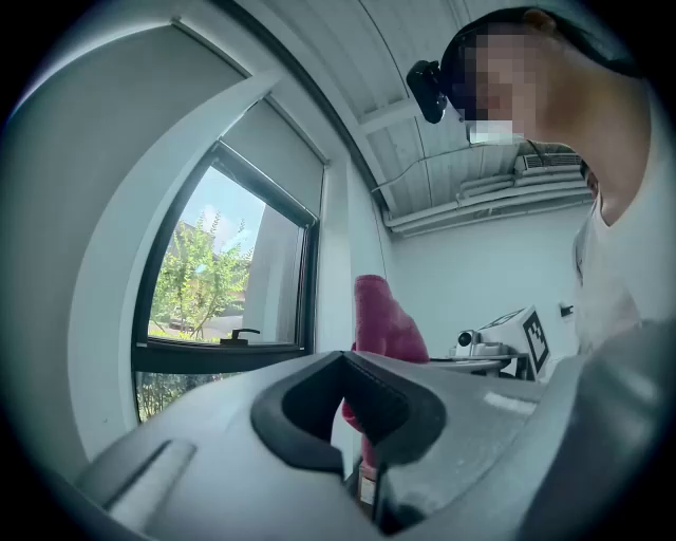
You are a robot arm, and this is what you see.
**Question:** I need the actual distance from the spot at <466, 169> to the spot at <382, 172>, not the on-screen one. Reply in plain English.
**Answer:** My estimate is 45.5 inches.

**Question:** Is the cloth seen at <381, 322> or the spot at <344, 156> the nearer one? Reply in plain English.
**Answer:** The closer one is the cloth seen at <381, 322>.

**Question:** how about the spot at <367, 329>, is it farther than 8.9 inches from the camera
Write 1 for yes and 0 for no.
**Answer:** 0

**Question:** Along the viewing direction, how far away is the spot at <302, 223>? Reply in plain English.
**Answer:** Roughly 40.4 inches from the viewpoint.

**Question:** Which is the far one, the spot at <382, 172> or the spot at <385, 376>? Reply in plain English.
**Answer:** The more distant is the spot at <382, 172>.

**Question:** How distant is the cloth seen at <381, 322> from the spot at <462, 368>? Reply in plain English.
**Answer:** About 2.9 inches.

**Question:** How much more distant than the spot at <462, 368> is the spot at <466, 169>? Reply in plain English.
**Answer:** About 55.1 inches further away.

